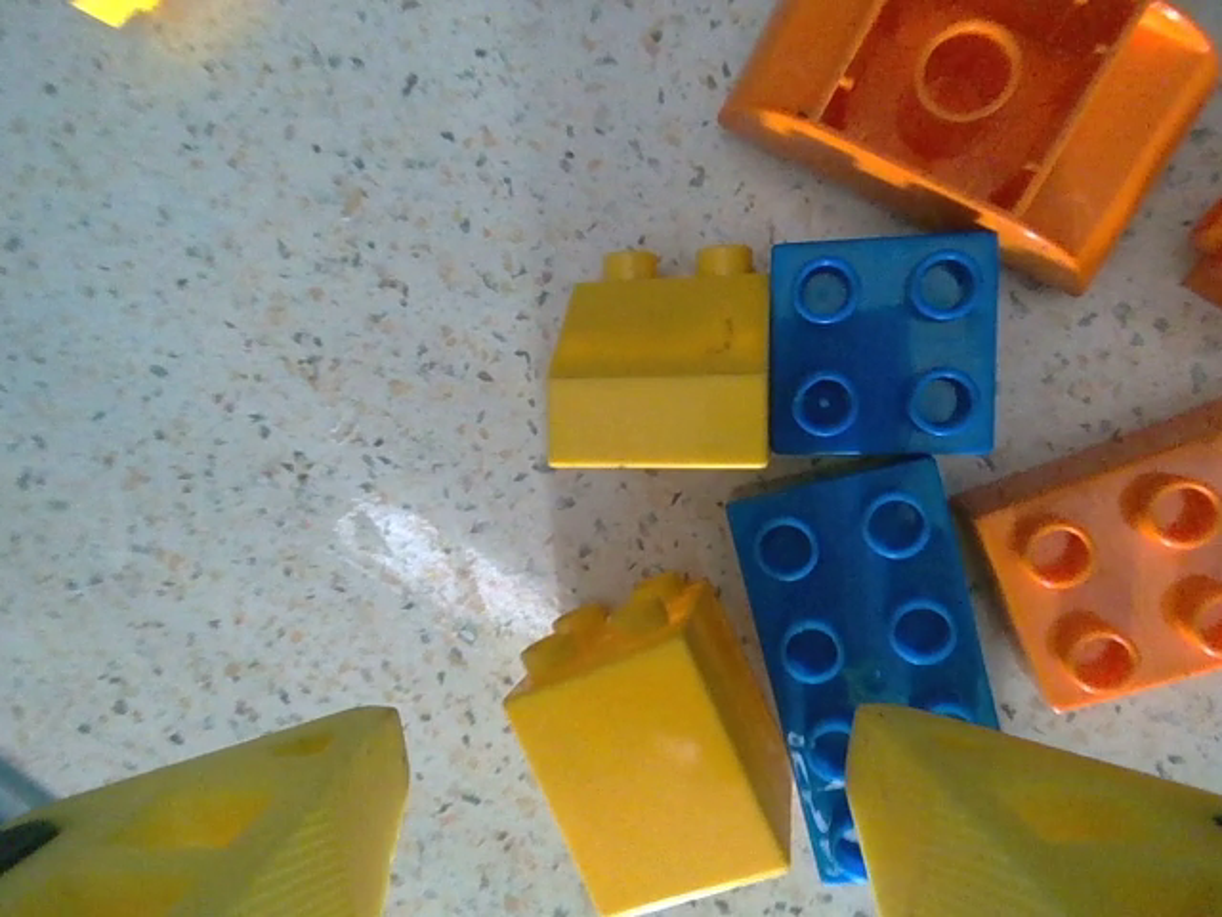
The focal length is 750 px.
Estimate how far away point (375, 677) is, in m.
0.157
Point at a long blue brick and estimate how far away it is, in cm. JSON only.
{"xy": [869, 612], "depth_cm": 11.1}
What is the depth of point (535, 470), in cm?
14.4
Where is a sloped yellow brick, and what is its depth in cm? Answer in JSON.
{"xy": [659, 392], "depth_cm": 10.4}
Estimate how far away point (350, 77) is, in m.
0.144
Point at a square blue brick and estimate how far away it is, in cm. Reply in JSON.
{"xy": [883, 344], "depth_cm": 10.7}
